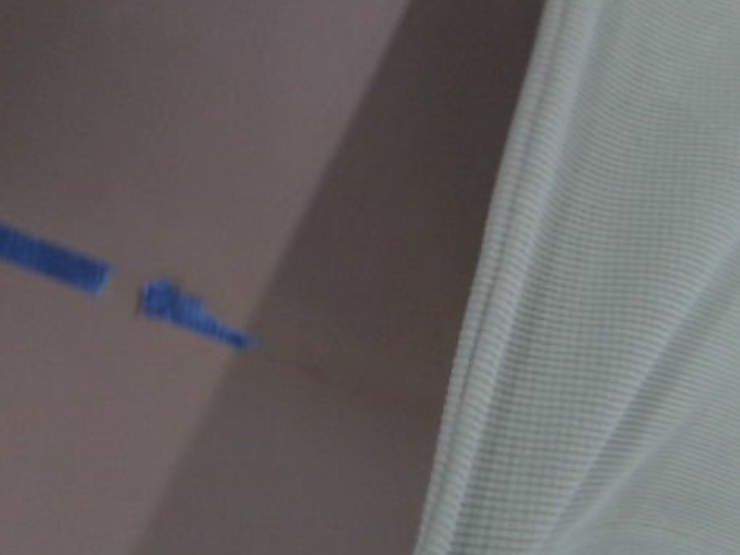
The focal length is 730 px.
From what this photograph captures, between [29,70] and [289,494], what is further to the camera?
[289,494]

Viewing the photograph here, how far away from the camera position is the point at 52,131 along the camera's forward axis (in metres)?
0.208

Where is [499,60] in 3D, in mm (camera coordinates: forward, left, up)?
(229, -40, 68)

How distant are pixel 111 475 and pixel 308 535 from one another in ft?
0.210

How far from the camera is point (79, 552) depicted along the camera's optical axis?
0.221 meters

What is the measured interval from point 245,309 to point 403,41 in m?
0.095

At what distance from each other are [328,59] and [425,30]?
0.031 m

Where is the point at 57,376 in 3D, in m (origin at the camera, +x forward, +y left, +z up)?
(0.214, 0.092, -0.029)

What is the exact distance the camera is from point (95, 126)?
0.688ft

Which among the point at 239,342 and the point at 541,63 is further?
the point at 239,342

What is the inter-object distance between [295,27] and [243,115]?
31 millimetres

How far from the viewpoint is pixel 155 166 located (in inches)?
8.42

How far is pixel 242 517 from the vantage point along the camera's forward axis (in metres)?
0.229

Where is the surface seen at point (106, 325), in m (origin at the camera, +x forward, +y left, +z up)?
(0.215, 0.078, -0.014)

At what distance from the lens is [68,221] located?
0.211m

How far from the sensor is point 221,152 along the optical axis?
217 mm

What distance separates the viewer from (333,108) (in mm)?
222

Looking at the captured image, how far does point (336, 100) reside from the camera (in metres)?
0.222

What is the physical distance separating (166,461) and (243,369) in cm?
3.6

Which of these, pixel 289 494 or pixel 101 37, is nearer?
pixel 101 37
